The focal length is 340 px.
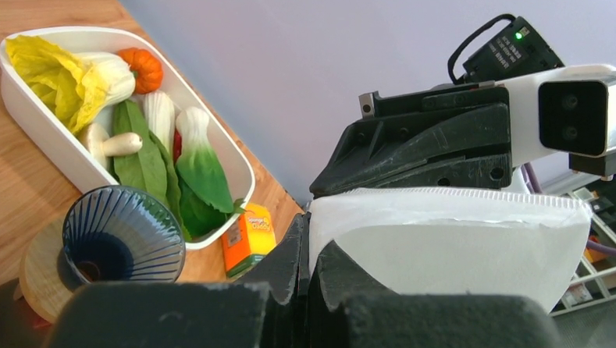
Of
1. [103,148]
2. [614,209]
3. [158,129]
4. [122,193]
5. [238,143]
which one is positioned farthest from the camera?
[614,209]

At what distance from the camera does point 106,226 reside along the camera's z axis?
29.0 cm

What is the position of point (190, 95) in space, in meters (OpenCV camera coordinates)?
(-0.218, -0.146, 0.631)

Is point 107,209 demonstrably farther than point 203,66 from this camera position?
No

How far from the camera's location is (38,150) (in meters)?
0.438

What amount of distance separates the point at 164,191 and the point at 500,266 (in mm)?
437

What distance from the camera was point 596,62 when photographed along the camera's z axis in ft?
2.258

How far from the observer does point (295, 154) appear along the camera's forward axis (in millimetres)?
912

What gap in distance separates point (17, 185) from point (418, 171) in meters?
0.455

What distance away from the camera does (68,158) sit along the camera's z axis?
16.25 inches

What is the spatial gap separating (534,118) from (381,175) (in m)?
0.103

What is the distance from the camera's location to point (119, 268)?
0.985 ft

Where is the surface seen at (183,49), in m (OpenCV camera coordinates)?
(-0.304, -0.305, 0.831)

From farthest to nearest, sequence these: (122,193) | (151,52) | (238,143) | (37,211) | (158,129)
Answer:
(238,143)
(151,52)
(158,129)
(37,211)
(122,193)

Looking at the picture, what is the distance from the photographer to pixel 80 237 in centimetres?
27.3

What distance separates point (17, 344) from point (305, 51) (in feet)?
2.309

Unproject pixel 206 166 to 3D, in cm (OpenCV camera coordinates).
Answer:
(-15.9, -1.1, 53.0)

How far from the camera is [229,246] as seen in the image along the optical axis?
1.933ft

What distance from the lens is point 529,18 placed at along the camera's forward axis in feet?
2.216

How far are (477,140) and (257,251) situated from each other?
1.445ft

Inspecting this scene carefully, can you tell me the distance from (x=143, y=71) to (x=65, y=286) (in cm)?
42.0

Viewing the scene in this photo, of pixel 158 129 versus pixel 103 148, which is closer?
pixel 103 148

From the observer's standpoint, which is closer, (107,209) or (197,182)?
(107,209)
